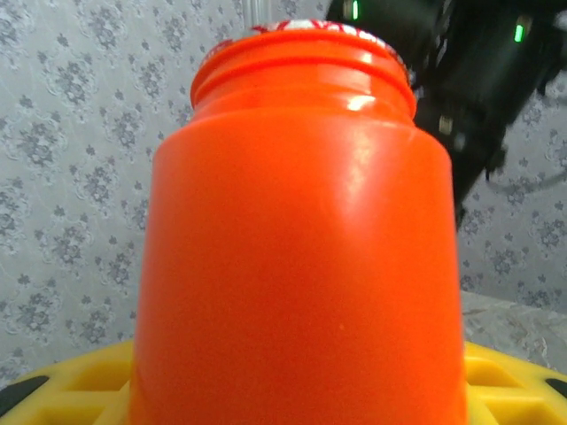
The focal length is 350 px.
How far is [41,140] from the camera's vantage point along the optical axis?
0.403 m

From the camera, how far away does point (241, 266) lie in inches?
1.92

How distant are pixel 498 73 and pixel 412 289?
183 mm

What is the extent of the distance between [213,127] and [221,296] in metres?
0.025

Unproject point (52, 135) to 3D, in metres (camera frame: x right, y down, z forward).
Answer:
(-0.282, -0.093, 0.413)

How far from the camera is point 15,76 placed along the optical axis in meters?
0.374

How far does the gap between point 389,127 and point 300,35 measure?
0.021m

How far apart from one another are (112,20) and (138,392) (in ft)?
1.752

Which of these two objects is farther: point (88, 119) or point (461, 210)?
point (88, 119)

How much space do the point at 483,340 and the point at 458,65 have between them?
1.378ft

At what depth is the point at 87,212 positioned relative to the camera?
1.510 feet

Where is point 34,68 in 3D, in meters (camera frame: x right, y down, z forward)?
(-0.286, -0.163, 0.388)

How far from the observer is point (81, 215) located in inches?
17.87

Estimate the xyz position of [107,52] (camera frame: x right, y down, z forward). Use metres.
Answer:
(-0.239, -0.213, 0.456)

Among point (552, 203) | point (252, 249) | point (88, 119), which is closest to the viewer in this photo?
point (252, 249)

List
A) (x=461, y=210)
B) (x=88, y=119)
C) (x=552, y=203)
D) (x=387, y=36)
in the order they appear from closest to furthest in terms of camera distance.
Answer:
(x=387, y=36), (x=461, y=210), (x=88, y=119), (x=552, y=203)

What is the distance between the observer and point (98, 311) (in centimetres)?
49.1

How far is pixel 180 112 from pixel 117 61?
0.405ft

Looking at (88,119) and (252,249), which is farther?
(88,119)

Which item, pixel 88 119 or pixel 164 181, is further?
pixel 88 119

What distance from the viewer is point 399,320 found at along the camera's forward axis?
0.049m

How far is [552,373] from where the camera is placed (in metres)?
0.062

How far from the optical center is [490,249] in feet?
1.982
